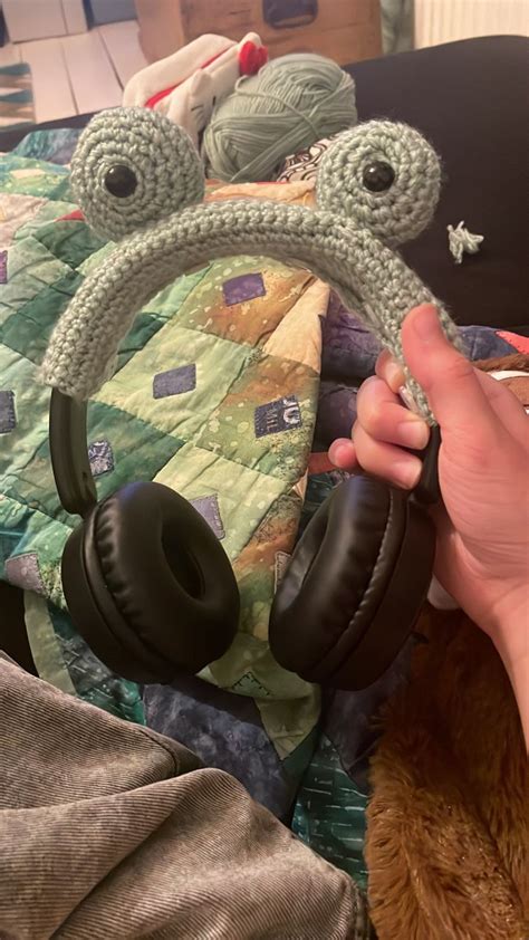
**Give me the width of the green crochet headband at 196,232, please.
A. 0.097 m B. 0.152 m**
B

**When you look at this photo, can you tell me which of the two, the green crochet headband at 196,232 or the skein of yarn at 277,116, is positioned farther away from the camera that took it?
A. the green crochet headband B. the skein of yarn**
B

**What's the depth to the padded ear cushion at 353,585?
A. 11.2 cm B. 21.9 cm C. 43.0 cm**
C

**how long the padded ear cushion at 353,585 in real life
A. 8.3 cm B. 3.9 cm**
A

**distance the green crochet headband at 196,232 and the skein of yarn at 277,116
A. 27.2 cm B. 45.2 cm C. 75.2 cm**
B

